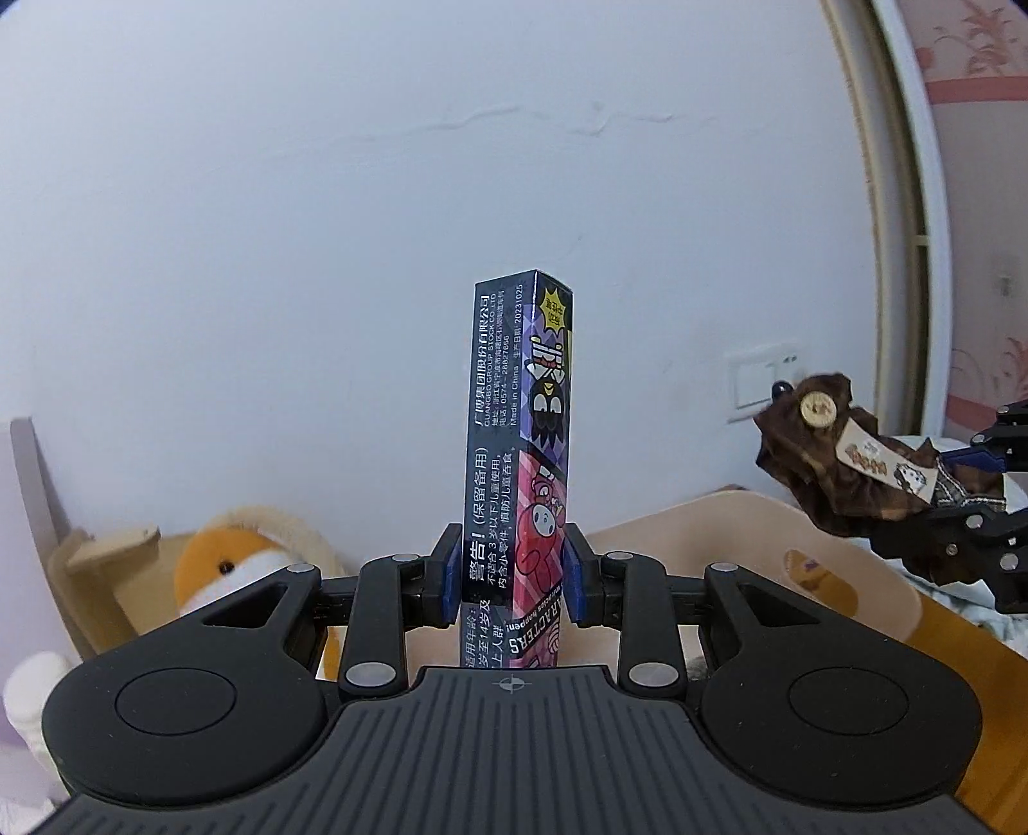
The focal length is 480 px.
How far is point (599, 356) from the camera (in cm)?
48.8
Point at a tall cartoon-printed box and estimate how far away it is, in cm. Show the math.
Location: (519, 462)
Edge pixels: (466, 467), (568, 471)
Size in pixels = sqrt((568 - 466)^2 + (471 - 467)^2) = 102 px
Physical size: about 2.7 cm
Distance from the camera = focal length * physical size / size in pixels = 480 * 2.7 / 102 = 12.7 cm
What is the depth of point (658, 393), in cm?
52.1
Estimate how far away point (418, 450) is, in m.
0.454
